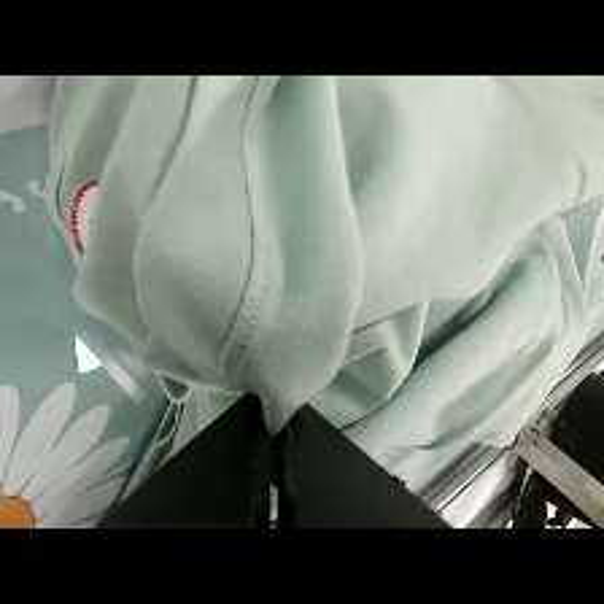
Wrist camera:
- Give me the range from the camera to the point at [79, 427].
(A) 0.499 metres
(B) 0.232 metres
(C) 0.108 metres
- (B) 0.232 metres
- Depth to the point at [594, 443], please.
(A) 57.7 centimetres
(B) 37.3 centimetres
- (A) 57.7 centimetres
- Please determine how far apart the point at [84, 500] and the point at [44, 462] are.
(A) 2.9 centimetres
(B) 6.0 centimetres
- (A) 2.9 centimetres
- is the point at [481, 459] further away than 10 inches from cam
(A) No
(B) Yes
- (B) Yes
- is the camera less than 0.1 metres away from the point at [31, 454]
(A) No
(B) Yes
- (A) No
